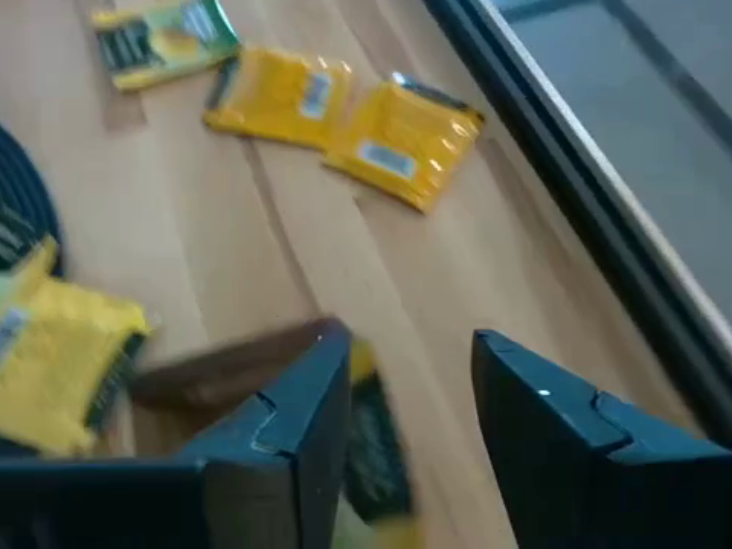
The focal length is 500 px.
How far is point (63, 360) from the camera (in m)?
0.21
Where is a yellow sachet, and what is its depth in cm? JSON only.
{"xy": [279, 92], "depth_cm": 27.8}
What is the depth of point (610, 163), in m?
0.25
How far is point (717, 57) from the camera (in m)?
1.53
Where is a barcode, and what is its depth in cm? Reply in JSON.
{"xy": [378, 154], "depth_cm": 26.1}
